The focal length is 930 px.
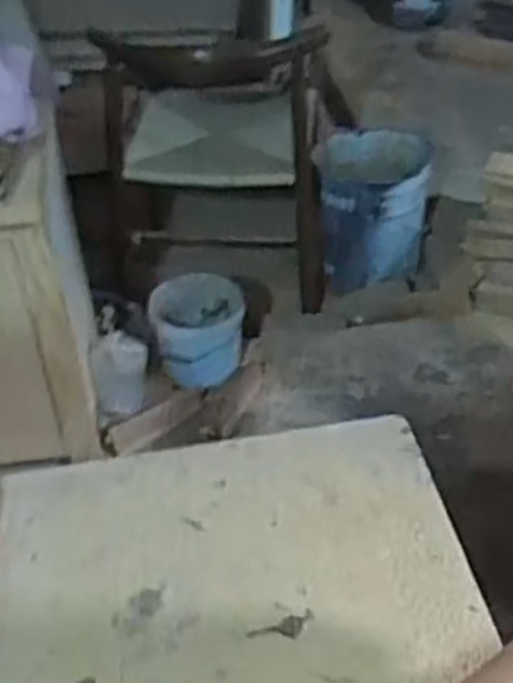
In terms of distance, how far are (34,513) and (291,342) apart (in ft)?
5.178

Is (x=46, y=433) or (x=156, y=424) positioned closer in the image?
(x=46, y=433)

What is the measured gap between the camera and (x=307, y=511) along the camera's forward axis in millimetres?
701

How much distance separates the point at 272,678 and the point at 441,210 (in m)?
2.166

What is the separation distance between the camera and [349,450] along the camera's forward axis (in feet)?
2.453

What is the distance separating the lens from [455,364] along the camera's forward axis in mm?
2100

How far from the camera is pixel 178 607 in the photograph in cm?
63.4

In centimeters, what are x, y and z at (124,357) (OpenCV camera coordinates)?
(-28.3, 3.6, 198.2)

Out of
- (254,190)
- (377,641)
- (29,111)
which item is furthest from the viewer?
(254,190)

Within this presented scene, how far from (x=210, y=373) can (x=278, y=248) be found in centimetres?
48.3

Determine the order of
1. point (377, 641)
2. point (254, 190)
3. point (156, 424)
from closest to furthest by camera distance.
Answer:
point (377, 641), point (156, 424), point (254, 190)

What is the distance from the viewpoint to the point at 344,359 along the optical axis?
2.100 m

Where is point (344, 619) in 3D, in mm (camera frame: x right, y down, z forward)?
(60, 189, 623)

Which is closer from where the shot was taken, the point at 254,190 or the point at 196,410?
the point at 196,410

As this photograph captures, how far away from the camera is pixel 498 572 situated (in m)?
1.635

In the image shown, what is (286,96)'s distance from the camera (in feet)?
7.734

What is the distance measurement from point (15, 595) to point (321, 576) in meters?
0.220

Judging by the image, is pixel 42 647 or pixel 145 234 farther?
pixel 145 234

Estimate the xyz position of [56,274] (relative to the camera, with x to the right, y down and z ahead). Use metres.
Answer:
(-0.368, -0.122, 1.707)

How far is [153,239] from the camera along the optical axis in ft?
7.933

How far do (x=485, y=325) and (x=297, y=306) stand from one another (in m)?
0.513

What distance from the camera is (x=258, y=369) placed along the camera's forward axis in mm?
2124

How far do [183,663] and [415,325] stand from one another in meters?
1.651
